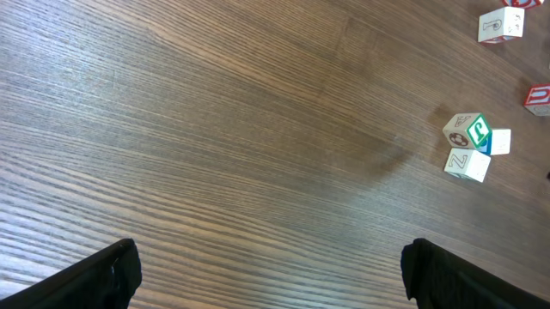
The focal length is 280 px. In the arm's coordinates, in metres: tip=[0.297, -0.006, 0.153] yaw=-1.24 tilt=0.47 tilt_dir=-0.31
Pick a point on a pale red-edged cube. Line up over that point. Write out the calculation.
Pale red-edged cube: at (537, 99)
Spot straight below the gripper: (220, 176)
Error right in the picture: about 0.403 m
Error up in the picture: about 0.085 m
Picture right, in the arm's axes = (cos(yaw), sin(yaw)) = (cos(-1.24), sin(-1.24)) = (0.325, -0.946)
Picture up, in the arm's axes = (-sin(yaw), cos(yaw)) = (0.946, 0.325)
Move = error right * picture right + error up * picture up = 0.403 * (0.325, -0.946) + 0.085 * (0.946, 0.325) = (0.211, -0.354) m
Goal = tip + move = (0.297, -0.006) + (0.211, -0.354) = (0.508, -0.360) m
Distance to move = sqrt(0.211^2 + (-0.354)^2) = 0.412 m
Lined up to begin with (within 0.02 m)? 0.412 >= 0.02, so no
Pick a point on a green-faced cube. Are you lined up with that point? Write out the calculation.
Green-faced cube: at (467, 131)
Spot straight below the gripper: (220, 176)
Error right in the picture: about 0.263 m
Error up in the picture: about 0.043 m
Picture right, in the arm's axes = (cos(yaw), sin(yaw)) = (cos(-1.24), sin(-1.24)) = (0.325, -0.946)
Picture up, in the arm's axes = (-sin(yaw), cos(yaw)) = (0.946, 0.325)
Move = error right * picture right + error up * picture up = 0.263 * (0.325, -0.946) + 0.043 * (0.946, 0.325) = (0.126, -0.235) m
Goal = tip + move = (0.297, -0.006) + (0.126, -0.235) = (0.423, -0.241) m
Distance to move = sqrt(0.126^2 + (-0.235)^2) = 0.267 m
Lined up (within 0.02 m)? 0.267 >= 0.02, so no
